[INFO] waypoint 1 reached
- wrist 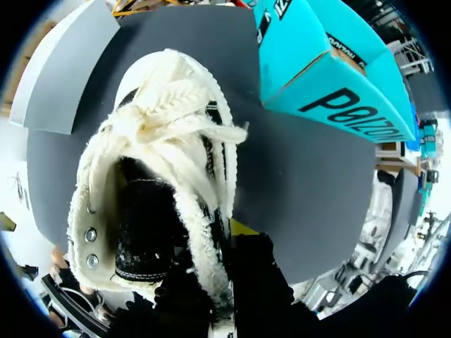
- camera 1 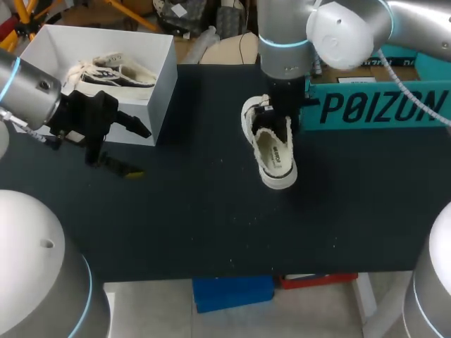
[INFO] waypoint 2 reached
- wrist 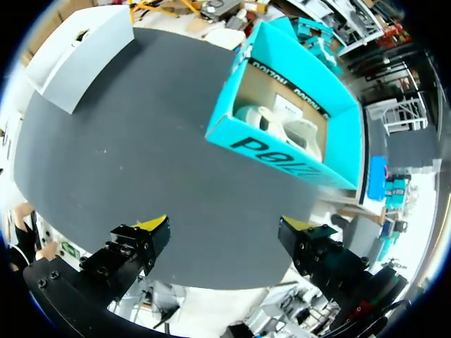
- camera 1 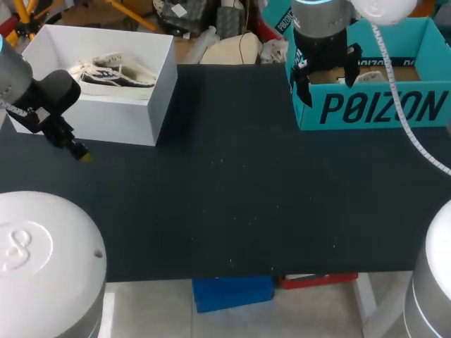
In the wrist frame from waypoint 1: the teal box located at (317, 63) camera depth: 8.5 cm
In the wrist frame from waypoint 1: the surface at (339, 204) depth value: 25.7 cm
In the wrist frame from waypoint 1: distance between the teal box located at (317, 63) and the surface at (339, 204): 30.2 cm
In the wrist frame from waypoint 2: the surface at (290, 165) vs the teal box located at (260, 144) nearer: the teal box located at (260, 144)
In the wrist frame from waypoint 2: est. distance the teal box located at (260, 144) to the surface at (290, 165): 10.3 cm
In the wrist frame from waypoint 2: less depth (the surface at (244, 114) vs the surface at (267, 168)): the surface at (244, 114)
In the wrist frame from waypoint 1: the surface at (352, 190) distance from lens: 26.0 cm
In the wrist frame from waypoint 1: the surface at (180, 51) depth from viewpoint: 19.8 cm
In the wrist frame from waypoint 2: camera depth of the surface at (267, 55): 30.4 cm
